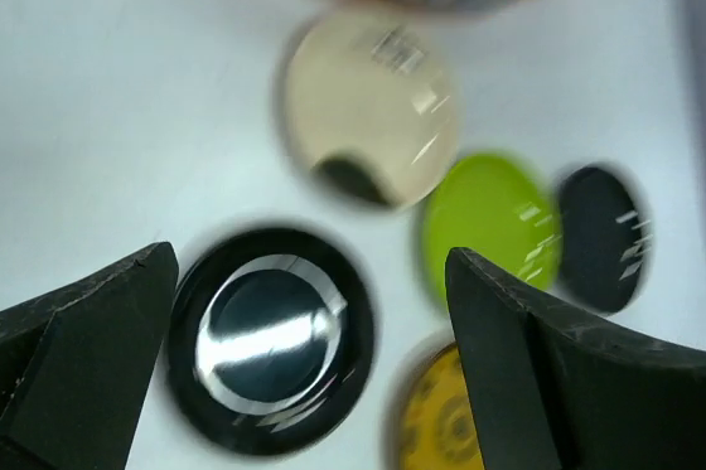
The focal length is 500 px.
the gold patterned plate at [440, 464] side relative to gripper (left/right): Right.
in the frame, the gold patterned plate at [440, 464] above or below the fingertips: Below.
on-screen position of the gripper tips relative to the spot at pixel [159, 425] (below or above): Above.
